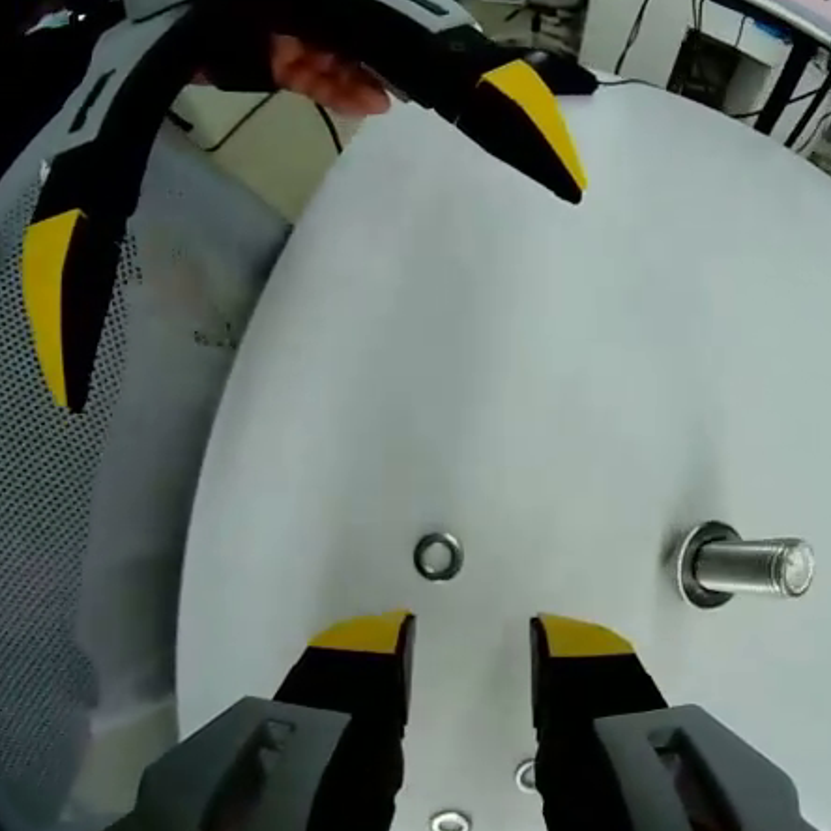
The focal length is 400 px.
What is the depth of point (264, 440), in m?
0.166
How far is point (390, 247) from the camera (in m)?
0.188
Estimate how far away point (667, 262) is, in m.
0.181
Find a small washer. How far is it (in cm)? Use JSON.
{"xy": [448, 571], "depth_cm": 15.0}
